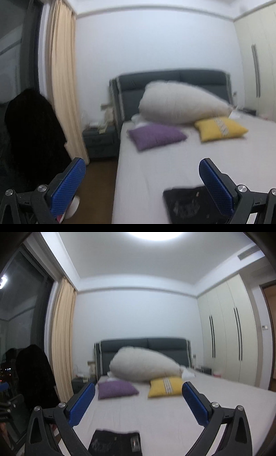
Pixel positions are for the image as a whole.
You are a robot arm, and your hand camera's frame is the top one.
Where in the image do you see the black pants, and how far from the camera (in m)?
(193, 212), 0.368 m

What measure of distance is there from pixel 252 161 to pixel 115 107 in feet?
6.017

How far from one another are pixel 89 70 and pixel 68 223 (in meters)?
2.078

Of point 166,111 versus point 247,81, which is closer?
point 166,111

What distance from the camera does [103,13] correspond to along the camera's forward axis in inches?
76.68

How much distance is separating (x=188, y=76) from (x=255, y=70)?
153.3cm

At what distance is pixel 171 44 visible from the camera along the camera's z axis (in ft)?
6.833

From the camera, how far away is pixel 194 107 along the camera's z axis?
1327 mm

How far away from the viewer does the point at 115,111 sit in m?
2.039

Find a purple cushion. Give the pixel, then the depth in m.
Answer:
(156,136), 1.043 m

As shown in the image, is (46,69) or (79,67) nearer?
(46,69)

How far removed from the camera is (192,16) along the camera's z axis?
79.62 inches

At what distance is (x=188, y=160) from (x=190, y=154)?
73mm

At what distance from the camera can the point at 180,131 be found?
1060mm

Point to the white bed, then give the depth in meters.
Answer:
(247,159), 0.613 meters

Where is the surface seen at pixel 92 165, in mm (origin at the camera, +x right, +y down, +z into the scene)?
(-692, 790, 1889)

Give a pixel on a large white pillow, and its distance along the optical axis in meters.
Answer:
[182,109], 1.367 meters

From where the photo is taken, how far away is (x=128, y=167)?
80.5 cm

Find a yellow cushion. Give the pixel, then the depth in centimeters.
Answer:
[220, 128], 99.2 centimeters

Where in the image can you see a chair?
[32,136]

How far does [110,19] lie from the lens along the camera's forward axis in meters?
1.980

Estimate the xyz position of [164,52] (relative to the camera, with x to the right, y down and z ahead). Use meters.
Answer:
(0.423, -0.979, 2.094)

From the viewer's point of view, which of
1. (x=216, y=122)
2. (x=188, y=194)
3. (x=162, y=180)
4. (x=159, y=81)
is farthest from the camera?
(x=159, y=81)
